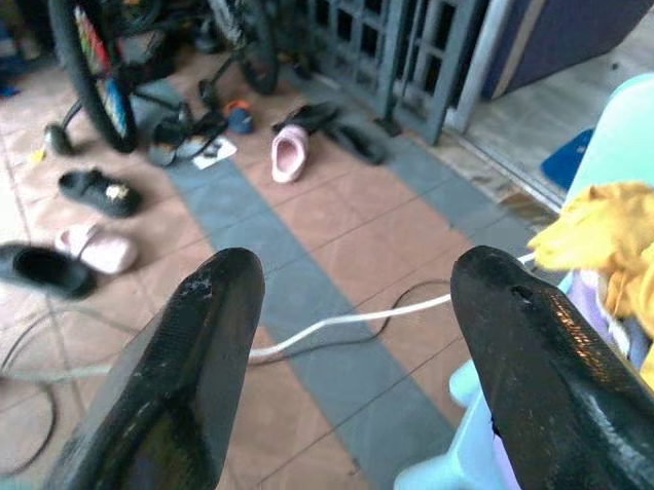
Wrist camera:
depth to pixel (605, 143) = 43 cm
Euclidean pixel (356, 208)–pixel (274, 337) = 42 cm
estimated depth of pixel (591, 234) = 31 cm
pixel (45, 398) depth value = 83 cm
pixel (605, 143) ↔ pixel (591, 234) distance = 18 cm
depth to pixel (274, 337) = 91 cm
